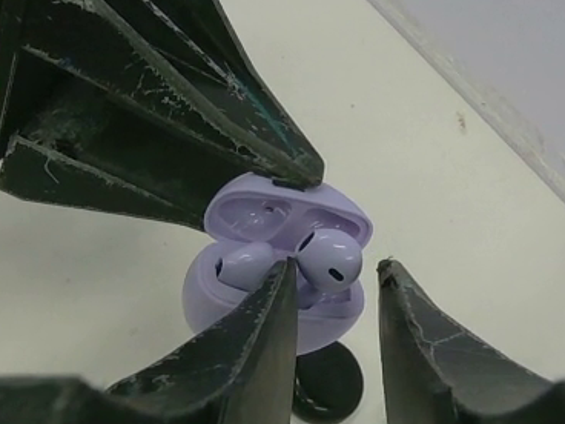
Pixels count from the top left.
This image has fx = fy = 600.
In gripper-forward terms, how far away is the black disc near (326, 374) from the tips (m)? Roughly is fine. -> Measured along the approach axis, the fingertips are short of the black disc near (326, 374) by 0.05 m.
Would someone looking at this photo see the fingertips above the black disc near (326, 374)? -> Yes.
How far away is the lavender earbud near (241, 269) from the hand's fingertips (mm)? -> The gap from the gripper tips to the lavender earbud near (241, 269) is around 24 mm.
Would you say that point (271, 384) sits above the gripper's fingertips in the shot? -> No.
